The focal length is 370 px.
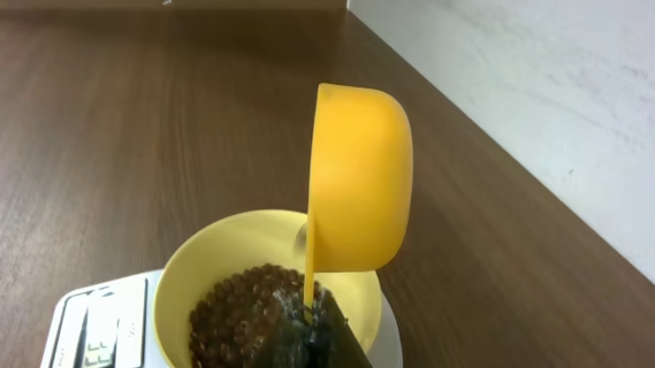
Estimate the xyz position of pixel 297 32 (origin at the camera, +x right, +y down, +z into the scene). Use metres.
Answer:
(-0.061, -0.309, 0.753)

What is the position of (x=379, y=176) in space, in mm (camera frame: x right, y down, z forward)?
(14, -2, 102)

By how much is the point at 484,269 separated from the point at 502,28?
317 millimetres

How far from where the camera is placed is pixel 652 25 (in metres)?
0.322

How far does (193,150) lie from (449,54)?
0.407 m

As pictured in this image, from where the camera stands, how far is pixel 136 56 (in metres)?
0.595

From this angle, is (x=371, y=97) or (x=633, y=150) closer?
(x=371, y=97)

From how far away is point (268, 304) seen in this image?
0.776 feet

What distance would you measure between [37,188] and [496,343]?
0.432 m

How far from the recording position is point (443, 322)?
29.2 cm

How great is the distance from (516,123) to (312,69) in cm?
32.3

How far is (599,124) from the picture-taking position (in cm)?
37.3

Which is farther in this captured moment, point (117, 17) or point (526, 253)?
point (117, 17)

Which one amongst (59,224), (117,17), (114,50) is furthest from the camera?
(117,17)

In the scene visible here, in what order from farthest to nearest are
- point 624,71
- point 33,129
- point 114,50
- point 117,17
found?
1. point 117,17
2. point 114,50
3. point 33,129
4. point 624,71

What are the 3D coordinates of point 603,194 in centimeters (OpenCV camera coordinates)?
(27.5, 1.1, 37.8)

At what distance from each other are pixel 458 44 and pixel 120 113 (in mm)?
482

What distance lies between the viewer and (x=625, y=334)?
0.990ft

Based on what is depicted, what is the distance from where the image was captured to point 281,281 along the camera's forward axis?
250 mm

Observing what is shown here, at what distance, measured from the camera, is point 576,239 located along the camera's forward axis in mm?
378

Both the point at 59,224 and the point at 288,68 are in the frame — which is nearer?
the point at 59,224

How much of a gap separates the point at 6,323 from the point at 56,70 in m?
0.427

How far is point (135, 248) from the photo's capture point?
0.312 m
